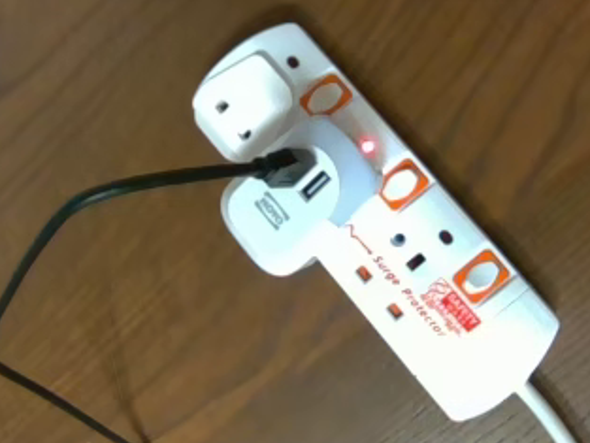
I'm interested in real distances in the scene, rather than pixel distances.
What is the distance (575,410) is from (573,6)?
182 millimetres

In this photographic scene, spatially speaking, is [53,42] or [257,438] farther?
[53,42]

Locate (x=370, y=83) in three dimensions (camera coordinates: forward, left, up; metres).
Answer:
(0.306, -0.037, 0.067)

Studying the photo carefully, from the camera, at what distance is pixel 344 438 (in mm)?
318

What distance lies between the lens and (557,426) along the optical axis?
27.4 cm

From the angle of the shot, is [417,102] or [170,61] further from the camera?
[170,61]

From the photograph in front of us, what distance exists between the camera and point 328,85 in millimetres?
292

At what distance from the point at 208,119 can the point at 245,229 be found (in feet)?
0.217

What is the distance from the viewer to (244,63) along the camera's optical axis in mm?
295

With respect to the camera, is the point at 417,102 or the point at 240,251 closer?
the point at 417,102

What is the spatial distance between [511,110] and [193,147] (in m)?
0.165

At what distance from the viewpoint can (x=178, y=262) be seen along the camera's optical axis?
0.346 m

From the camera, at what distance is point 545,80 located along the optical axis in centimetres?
28.0

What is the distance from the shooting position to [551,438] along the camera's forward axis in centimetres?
28.4

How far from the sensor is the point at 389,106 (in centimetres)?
30.3

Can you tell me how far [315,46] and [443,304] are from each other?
135 millimetres

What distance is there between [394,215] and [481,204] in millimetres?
44

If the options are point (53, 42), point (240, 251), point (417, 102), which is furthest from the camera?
point (53, 42)

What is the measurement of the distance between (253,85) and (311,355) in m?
0.141

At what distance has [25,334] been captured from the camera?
386 millimetres

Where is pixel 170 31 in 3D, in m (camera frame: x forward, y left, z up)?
(0.342, 0.069, 0.105)

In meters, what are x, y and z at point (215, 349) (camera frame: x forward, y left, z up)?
(0.341, 0.045, -0.072)

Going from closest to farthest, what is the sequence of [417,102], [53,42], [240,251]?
[417,102] → [240,251] → [53,42]
